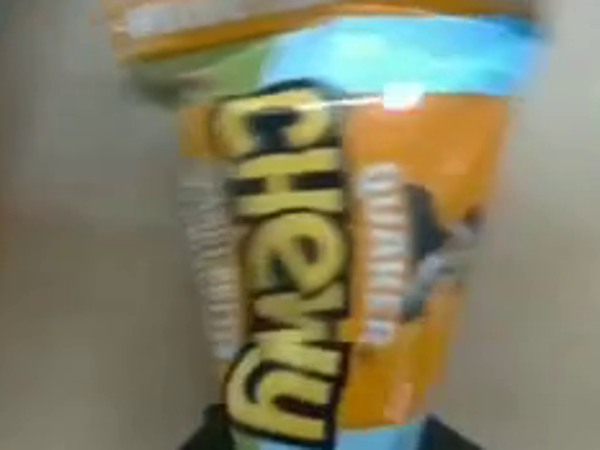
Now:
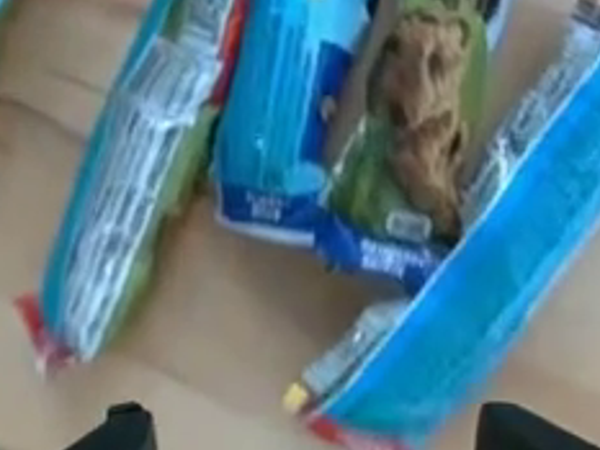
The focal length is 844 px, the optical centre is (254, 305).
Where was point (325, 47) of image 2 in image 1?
out of view
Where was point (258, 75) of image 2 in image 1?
out of view
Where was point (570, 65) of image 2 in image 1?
out of view
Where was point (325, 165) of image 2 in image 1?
out of view
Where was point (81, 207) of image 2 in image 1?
out of view
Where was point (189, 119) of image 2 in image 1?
out of view
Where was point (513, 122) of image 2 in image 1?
out of view
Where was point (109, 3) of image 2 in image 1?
out of view
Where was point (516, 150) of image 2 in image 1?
out of view
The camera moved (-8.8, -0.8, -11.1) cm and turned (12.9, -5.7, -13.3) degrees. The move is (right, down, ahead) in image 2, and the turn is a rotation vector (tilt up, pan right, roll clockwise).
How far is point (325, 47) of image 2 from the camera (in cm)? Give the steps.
Match in image 1: out of view, so can't triangulate
Depth by eye ~ 20.5 cm
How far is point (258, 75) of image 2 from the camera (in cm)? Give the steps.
Match in image 1: out of view, so can't triangulate
Depth by eye ~ 20.7 cm
